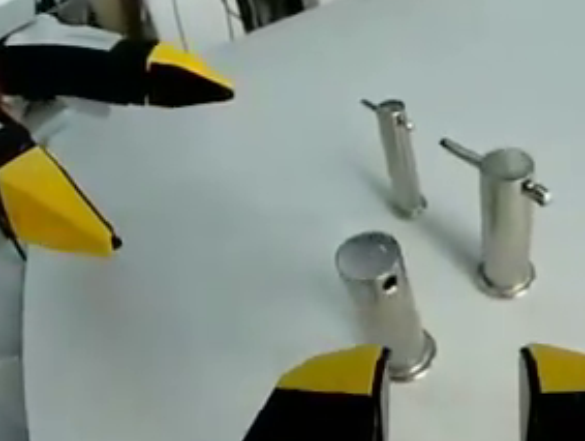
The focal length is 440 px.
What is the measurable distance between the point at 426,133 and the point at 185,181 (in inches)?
6.91

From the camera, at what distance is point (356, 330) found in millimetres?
183

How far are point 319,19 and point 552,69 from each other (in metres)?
0.328

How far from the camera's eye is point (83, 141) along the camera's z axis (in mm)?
445

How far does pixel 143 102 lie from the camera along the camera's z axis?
21.3cm

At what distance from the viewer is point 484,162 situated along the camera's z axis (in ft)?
0.446

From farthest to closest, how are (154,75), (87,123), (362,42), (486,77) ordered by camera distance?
(87,123) → (362,42) → (486,77) → (154,75)

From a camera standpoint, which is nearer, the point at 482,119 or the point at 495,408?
the point at 495,408

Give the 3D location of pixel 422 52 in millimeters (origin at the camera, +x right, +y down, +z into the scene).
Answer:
(115, -154, 367)

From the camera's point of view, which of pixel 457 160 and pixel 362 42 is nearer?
pixel 457 160

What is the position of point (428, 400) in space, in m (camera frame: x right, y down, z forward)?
(0.046, 0.069, 0.150)

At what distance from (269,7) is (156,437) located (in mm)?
2549

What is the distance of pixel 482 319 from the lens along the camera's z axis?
16.5cm

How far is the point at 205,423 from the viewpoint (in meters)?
0.172

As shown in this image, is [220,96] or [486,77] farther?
[486,77]

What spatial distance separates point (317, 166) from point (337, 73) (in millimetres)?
140

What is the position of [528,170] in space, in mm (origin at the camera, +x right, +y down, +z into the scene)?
(76, -15, 127)

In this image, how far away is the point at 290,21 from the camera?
0.552m

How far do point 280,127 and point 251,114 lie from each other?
0.142 ft

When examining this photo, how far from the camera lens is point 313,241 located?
23.1cm

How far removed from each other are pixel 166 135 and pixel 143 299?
0.190 meters

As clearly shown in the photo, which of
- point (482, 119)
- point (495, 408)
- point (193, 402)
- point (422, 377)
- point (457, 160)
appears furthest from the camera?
point (482, 119)

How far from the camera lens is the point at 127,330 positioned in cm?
22.5
